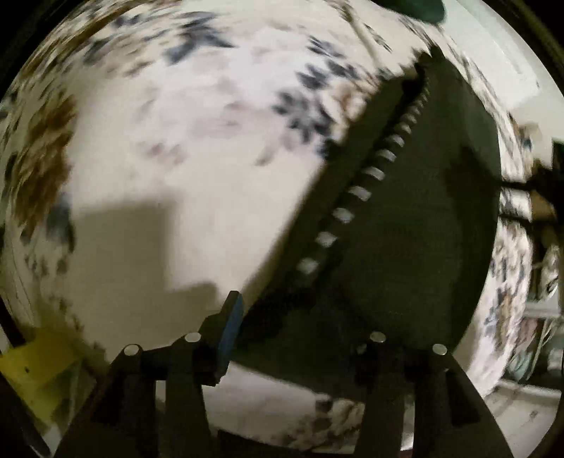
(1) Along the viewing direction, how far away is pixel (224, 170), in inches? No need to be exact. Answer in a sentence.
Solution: It's 5 inches away.
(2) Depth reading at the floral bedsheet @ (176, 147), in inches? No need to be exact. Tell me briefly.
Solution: Maybe 5 inches.
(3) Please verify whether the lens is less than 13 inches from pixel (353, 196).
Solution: yes
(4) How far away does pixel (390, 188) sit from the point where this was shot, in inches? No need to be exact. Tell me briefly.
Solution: Looks like 6 inches.
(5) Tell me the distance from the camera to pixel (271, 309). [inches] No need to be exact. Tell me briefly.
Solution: Looks like 5 inches.
